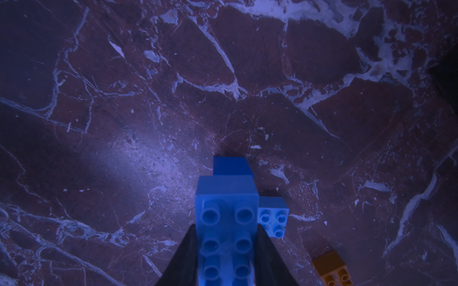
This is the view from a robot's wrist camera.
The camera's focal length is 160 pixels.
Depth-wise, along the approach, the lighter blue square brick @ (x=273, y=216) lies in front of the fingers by 1.9 inches.
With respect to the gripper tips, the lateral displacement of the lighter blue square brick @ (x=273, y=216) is 1.8 inches right.
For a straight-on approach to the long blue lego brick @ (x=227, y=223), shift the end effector 0.0 inches right and 0.7 inches up.
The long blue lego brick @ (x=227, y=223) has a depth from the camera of 3.1 inches.
